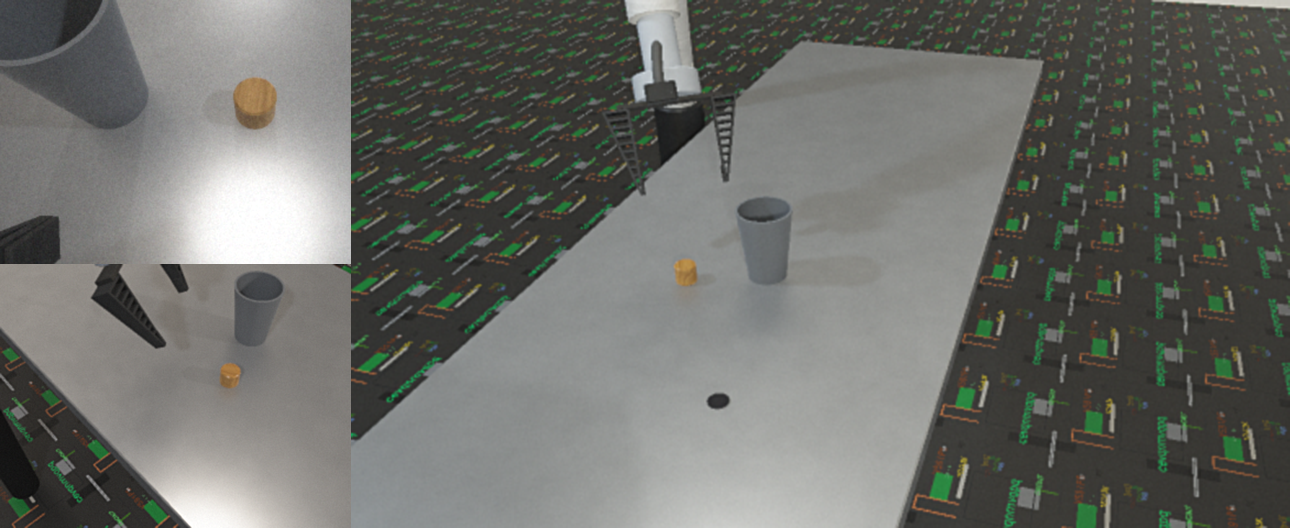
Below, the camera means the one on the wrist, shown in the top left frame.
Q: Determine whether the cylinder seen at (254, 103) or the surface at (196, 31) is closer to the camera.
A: the cylinder seen at (254, 103)
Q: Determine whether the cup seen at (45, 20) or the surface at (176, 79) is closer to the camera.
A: the cup seen at (45, 20)
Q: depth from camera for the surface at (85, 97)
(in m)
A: ~0.179 m
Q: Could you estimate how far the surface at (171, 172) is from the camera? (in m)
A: ~0.209 m
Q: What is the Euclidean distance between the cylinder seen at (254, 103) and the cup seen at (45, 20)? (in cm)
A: ~13.2 cm
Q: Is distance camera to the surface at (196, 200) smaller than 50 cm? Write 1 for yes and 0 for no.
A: 1
